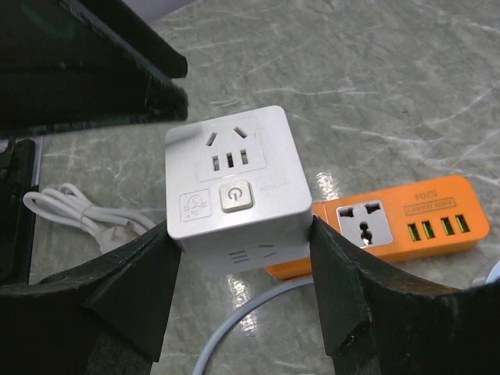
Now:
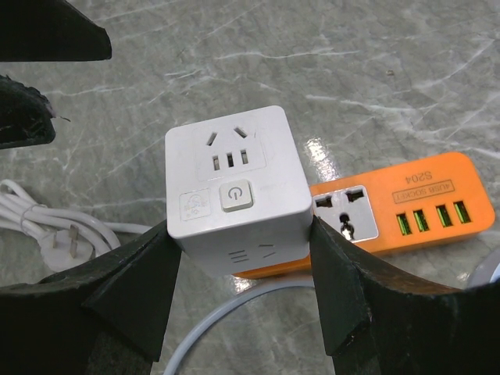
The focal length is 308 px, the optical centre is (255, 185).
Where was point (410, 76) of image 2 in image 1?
[421, 114]
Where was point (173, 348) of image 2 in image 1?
[208, 335]
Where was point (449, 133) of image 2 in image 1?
[454, 162]
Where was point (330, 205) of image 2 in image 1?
[351, 215]
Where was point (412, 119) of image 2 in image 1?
[422, 149]
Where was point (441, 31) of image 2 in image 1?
[447, 79]
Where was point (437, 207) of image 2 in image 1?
[442, 219]
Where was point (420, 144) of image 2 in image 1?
[429, 169]
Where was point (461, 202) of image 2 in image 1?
[461, 216]
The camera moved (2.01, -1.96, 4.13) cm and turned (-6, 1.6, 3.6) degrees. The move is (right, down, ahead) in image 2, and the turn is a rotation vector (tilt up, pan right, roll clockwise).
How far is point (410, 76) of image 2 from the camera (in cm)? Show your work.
Match in image 1: (421, 114)
Lens distortion: small
With the camera's turn undone = (421, 114) rotated by (6, -1.6, -3.6) degrees = (409, 70)
Parallax in y = 70 - 76 = -6 px, too small to triangulate
Depth ~ 23.5 cm
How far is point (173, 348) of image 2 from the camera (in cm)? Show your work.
Match in image 1: (208, 335)
Lens distortion: small
With the camera's turn undone = (208, 335) rotated by (6, -1.6, -3.6) degrees = (210, 300)
Parallax in y = 300 - 348 = -48 px
Pixels from centre = 300 - 185 = 115 px
Depth = (focal length * move down - pixels from centre * move ahead) / parallax = (308 * (-1.96) - 115 * 4.13) / (-48) = (-603.68 - 474.95) / (-48) = -1078.63 / (-48) = 22.5 cm
